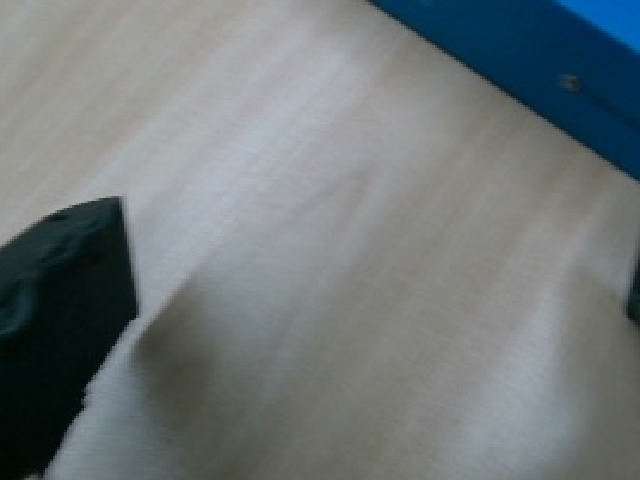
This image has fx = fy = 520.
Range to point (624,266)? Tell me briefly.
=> Depth: 97 millimeters.
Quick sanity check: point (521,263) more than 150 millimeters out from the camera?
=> No.
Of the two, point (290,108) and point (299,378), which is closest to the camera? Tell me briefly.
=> It's point (299,378).
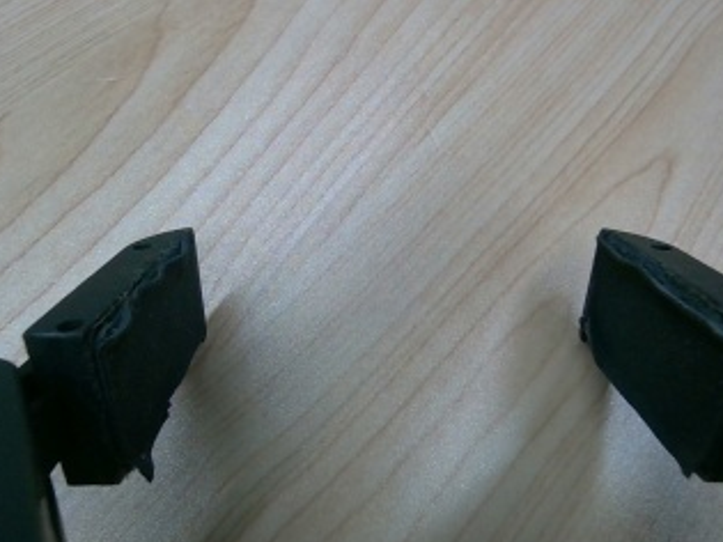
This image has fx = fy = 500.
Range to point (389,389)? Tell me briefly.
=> Depth: 98 millimeters.
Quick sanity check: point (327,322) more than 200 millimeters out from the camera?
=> No.
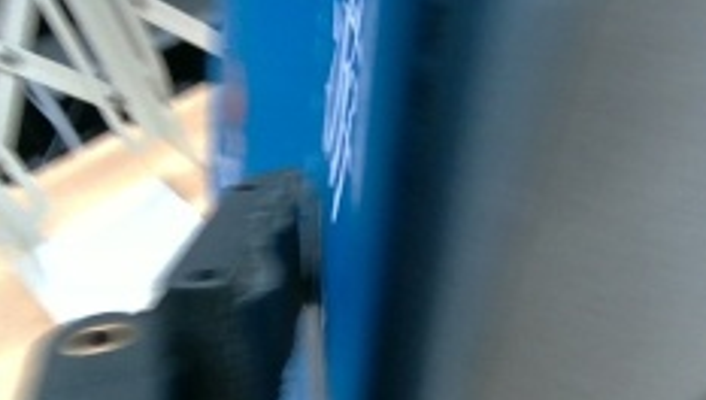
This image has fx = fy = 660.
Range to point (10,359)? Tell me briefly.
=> Depth: 333 millimeters.
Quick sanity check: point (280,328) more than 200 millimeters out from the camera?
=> No.
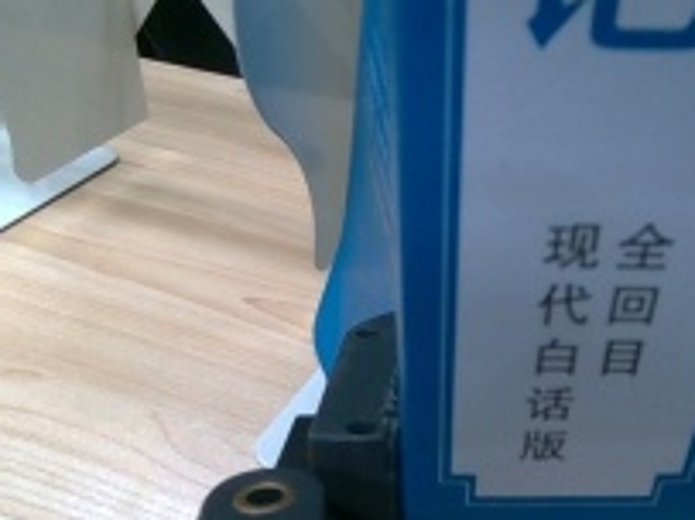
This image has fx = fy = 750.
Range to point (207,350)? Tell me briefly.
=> Depth: 262 millimeters.
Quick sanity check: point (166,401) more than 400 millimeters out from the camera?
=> No.
